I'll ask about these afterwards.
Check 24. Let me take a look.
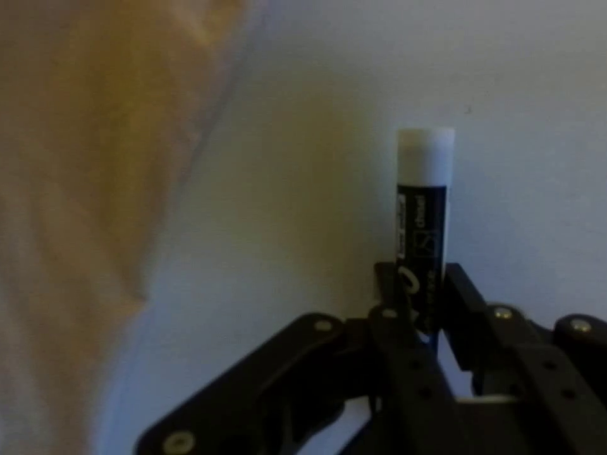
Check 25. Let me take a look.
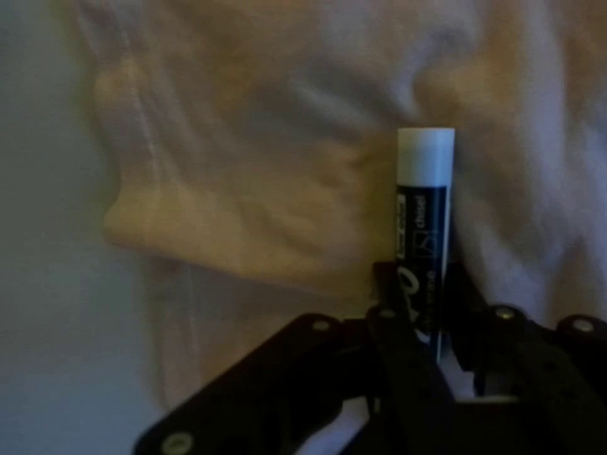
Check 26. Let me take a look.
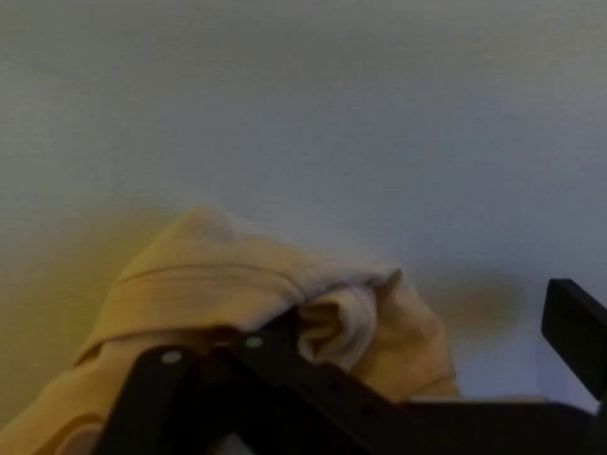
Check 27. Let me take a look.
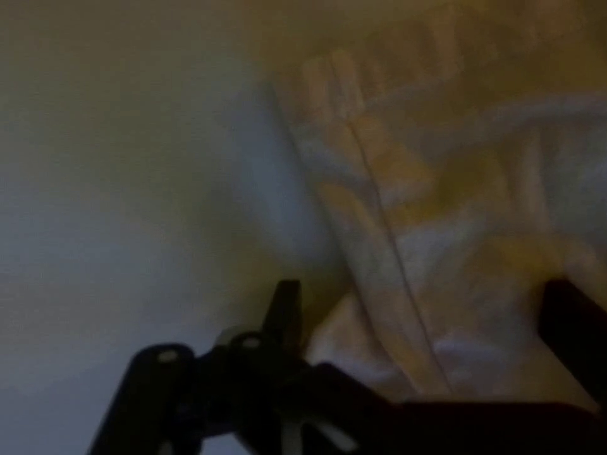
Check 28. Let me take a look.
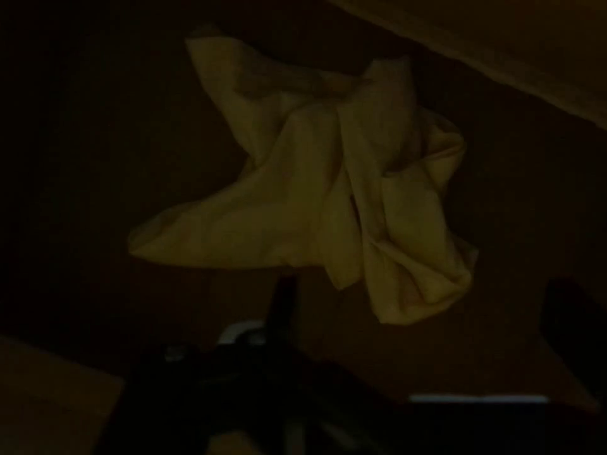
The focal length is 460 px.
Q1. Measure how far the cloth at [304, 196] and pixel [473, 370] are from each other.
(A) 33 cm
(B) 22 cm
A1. (B)

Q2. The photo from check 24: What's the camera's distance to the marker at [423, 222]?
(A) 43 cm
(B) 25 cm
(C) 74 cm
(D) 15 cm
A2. (D)

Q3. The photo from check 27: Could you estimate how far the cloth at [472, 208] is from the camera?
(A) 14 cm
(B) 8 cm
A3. (A)

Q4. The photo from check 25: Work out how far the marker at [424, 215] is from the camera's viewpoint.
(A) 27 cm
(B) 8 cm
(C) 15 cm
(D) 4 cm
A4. (C)

